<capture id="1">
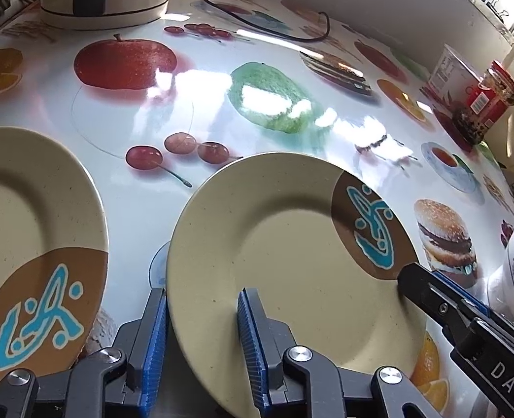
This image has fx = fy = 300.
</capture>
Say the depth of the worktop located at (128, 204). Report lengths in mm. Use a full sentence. The z-distance from the camera to the worktop located at (128, 204) is 142 mm.
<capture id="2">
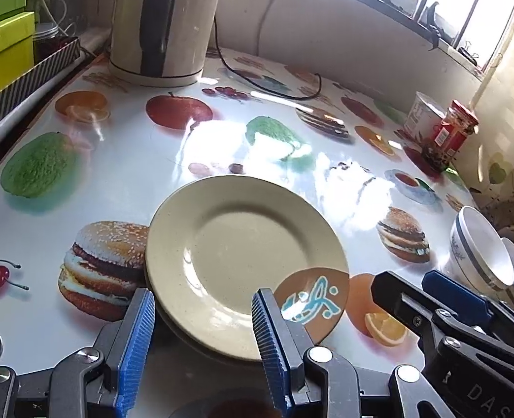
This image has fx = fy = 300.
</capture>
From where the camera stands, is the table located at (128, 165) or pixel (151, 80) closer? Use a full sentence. Comparing the table located at (128, 165) and pixel (151, 80), the smaller distance from the camera belongs to the table located at (128, 165).
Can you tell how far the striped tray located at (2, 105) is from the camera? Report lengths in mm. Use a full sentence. The z-distance from the camera to the striped tray located at (2, 105) is 242 mm.
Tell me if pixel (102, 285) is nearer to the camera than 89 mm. No
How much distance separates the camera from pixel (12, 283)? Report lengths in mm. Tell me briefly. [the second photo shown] Pixel (12, 283) is at a depth of 155 mm.
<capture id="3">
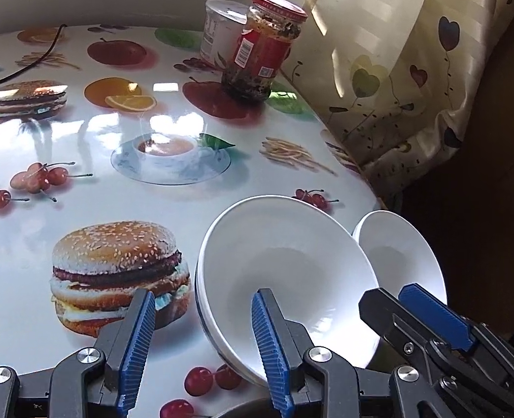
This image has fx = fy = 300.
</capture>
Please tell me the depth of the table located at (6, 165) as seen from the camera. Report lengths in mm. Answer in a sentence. The camera's distance to the table located at (6, 165) comes out to 179 mm.
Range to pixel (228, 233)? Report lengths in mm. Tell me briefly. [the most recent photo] Pixel (228, 233) has a depth from the camera of 153 mm.
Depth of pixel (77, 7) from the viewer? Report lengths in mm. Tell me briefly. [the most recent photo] The camera depth at pixel (77, 7) is 343 mm.
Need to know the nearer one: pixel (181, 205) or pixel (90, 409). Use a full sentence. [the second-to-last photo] Of pixel (90, 409) and pixel (181, 205), the one nearer the lens is pixel (90, 409).
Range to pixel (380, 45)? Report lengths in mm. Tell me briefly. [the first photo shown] In camera coordinates, pixel (380, 45) has a depth of 466 mm.
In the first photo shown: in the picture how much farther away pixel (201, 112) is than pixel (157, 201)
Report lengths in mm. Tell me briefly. The extra depth of pixel (201, 112) over pixel (157, 201) is 45 mm.
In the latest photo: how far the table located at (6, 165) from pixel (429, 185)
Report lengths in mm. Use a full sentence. Pixel (429, 185) lies at a distance from the table located at (6, 165) of about 943 mm.
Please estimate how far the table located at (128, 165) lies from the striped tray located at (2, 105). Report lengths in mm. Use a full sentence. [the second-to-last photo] The 3D distance between the table located at (128, 165) and the striped tray located at (2, 105) comes to 188 mm.
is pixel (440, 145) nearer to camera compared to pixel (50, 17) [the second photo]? No
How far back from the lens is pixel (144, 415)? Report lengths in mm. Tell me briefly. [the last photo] The z-distance from the camera to pixel (144, 415) is 135 mm.
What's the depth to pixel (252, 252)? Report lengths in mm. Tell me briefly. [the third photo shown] The distance from the camera to pixel (252, 252) is 164 mm.
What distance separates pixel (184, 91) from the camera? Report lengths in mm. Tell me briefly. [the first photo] Pixel (184, 91) is at a depth of 201 mm.
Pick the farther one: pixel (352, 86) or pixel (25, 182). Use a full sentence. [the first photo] Of pixel (352, 86) and pixel (25, 182), the camera is farther from pixel (352, 86).
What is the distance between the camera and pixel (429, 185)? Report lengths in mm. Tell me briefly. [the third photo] Pixel (429, 185) lies at roughly 794 mm from the camera.
